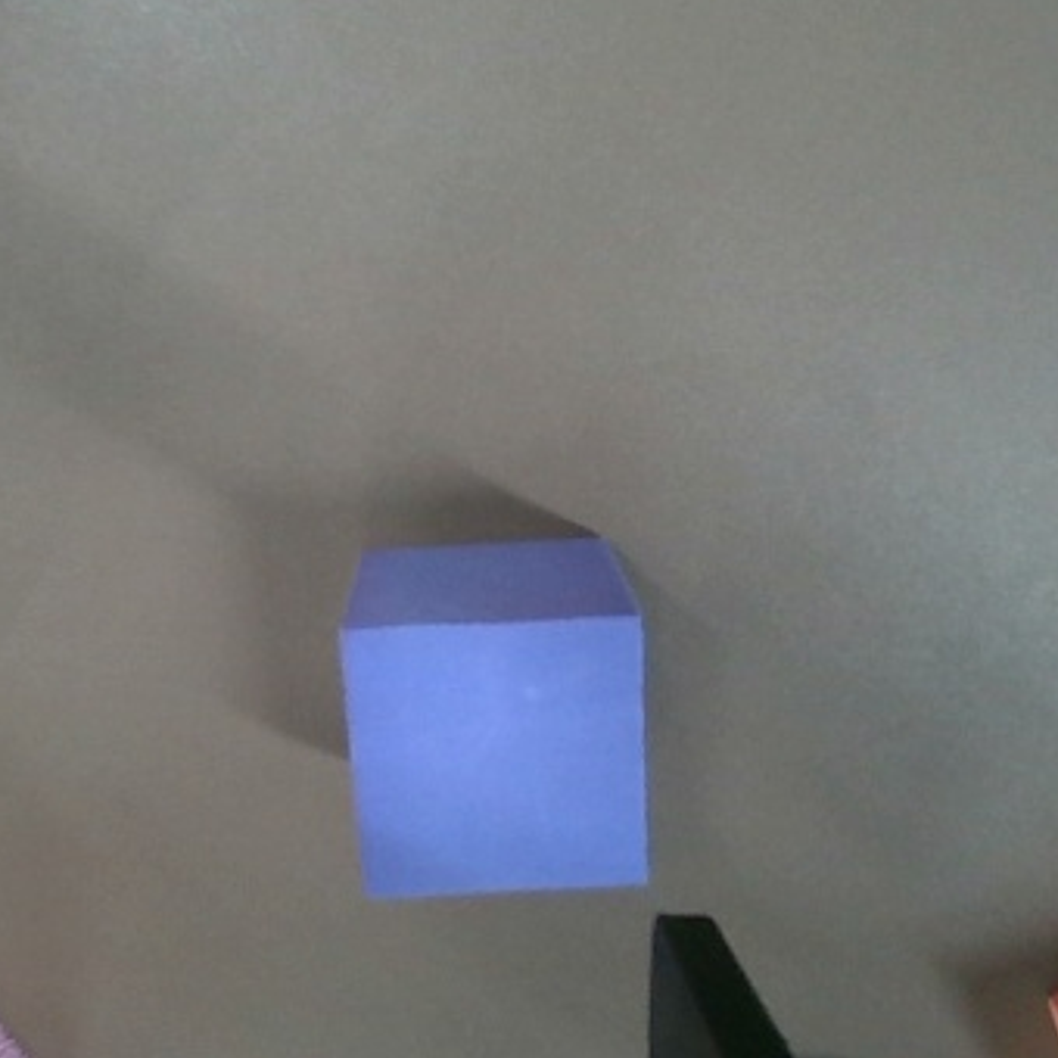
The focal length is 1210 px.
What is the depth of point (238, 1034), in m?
0.335
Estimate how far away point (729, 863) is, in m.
0.313
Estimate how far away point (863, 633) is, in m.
0.296
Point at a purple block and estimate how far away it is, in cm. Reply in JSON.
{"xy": [490, 655], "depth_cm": 24.1}
